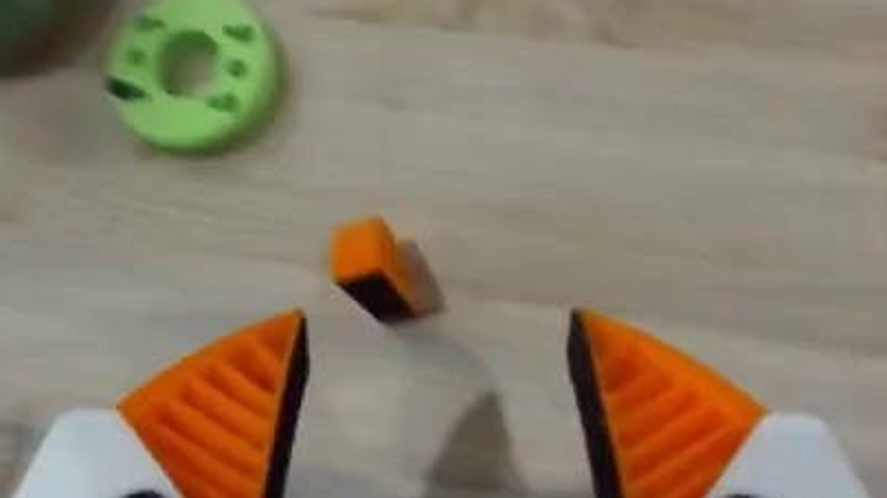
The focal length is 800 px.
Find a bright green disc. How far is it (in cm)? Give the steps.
Location: (198, 121)
Edge pixels: (119, 111), (266, 32)
Size in the image = √((266 − 119)² + (111 − 32)²) = 167 px
Actual size ≈ 9.0 cm
Depth = focal length × actual size ÷ size in the image = 800 × 9.0 ÷ 167 = 43.1 cm
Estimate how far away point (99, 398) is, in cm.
41.5
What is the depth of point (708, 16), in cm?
41.7
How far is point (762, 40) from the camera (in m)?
0.409
